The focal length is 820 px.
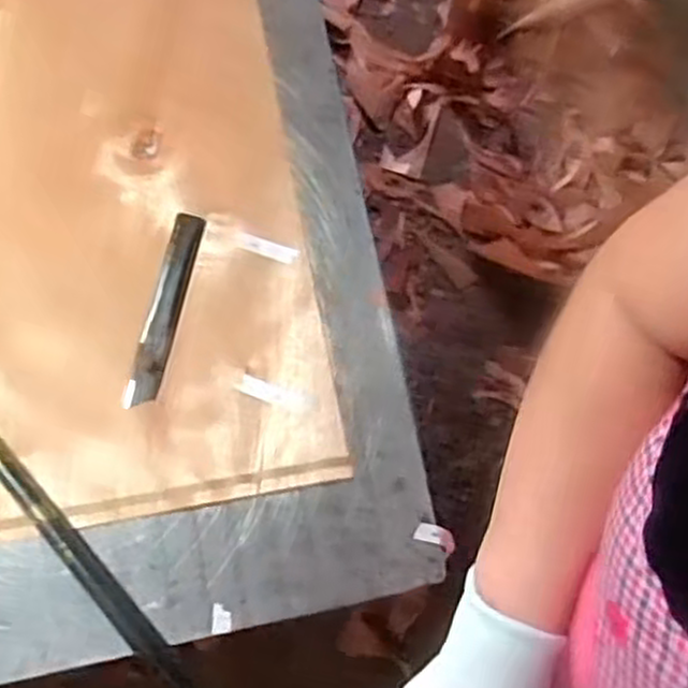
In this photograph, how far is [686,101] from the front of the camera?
62.33 inches

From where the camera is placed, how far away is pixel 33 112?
72.9 centimetres

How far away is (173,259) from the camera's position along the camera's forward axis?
67.1cm

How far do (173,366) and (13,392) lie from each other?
12.2 centimetres

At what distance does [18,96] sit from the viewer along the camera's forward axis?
0.734 meters

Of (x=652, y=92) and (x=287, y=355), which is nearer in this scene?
(x=287, y=355)

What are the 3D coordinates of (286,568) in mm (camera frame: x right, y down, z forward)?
(-44, 172, 626)

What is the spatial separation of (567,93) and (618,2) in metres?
0.209

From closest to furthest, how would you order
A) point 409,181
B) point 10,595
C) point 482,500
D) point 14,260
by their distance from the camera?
1. point 10,595
2. point 14,260
3. point 482,500
4. point 409,181

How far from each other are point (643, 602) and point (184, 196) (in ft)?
1.725

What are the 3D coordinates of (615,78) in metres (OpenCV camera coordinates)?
(0.524, -0.509, 1.595)

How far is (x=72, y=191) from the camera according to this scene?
70.3cm

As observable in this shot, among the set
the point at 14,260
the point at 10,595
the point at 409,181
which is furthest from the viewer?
the point at 409,181

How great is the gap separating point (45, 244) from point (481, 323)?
0.954m

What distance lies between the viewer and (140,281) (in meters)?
0.673

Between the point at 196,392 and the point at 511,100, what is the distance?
1.158 metres

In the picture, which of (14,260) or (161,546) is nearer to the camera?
(161,546)

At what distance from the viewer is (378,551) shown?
632 millimetres

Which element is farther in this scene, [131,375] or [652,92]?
[652,92]

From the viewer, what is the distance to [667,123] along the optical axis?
157.4cm

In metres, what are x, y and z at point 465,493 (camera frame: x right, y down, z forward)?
(0.210, 0.259, 1.403)

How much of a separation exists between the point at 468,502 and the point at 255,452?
2.719 feet

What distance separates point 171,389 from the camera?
0.649 m
